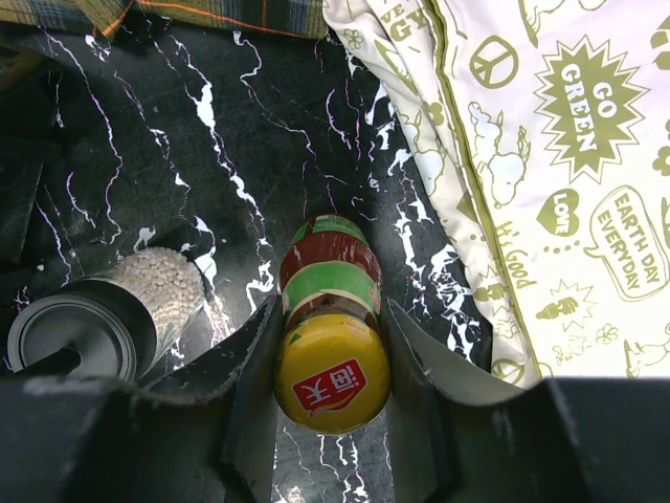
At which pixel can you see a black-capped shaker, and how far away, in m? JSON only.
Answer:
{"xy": [157, 288], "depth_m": 0.237}

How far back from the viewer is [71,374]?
0.19m

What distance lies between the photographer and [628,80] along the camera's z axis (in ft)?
0.77

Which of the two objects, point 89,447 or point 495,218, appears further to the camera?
point 495,218

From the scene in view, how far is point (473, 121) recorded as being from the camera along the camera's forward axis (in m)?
0.24

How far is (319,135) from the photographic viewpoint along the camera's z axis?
28.1cm

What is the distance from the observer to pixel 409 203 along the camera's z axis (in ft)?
0.95

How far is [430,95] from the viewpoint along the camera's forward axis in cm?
24.1

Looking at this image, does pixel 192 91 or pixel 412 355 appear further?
pixel 192 91

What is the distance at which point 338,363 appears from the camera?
10.5 centimetres

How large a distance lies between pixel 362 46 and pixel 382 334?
7.63 inches

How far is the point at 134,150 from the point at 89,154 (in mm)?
32

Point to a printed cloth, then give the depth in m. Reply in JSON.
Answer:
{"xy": [543, 157], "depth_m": 0.245}

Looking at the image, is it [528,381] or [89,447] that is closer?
[89,447]

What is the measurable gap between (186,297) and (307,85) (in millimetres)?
162

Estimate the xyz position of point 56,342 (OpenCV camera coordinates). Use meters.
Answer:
(-0.135, 0.041, 0.193)

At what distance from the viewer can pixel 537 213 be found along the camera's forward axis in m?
0.25

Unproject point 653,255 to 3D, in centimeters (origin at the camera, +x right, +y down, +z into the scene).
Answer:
(19.6, -0.1, 25.2)

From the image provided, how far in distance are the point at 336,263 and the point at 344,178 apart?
0.15 metres
